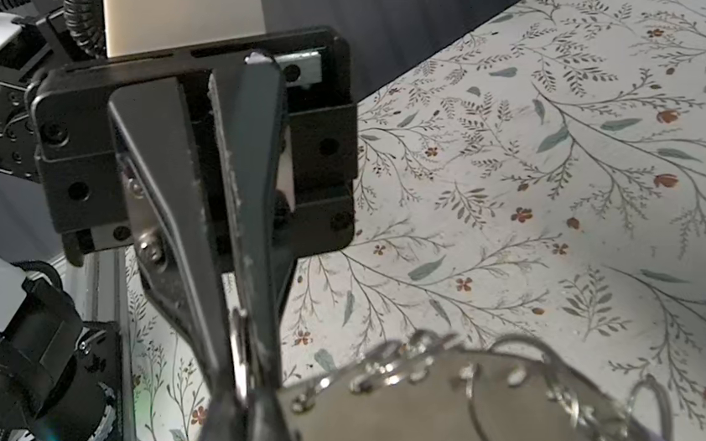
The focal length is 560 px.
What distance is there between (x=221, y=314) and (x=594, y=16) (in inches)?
26.81

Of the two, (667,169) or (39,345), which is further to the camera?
(667,169)

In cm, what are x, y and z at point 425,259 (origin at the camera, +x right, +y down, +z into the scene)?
(5.7, 2.6, 52.5)

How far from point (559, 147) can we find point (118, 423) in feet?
1.506

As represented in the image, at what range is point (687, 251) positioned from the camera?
1.476 ft

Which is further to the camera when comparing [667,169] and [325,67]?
[667,169]

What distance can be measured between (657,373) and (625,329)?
3.1cm

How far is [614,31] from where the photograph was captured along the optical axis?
64.4 cm

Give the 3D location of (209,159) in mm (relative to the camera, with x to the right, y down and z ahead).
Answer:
(-43, -17, 163)

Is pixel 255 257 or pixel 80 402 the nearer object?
pixel 255 257

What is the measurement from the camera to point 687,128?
1.710ft

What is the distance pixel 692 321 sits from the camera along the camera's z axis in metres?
0.417

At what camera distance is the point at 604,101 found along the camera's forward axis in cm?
57.6

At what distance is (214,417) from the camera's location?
9.4cm

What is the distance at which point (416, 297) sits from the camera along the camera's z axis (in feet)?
1.644

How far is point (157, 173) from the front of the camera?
5.08 inches

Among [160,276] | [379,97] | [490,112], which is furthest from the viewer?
[379,97]

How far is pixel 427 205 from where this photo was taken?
56.7 centimetres

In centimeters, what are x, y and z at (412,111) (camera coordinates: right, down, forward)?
(6.4, -12.3, 67.9)

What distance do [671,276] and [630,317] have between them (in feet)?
0.134

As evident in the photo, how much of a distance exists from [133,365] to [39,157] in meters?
0.453

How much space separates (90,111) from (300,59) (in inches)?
2.60

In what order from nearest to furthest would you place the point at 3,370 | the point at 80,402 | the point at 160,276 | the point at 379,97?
the point at 160,276 → the point at 3,370 → the point at 80,402 → the point at 379,97
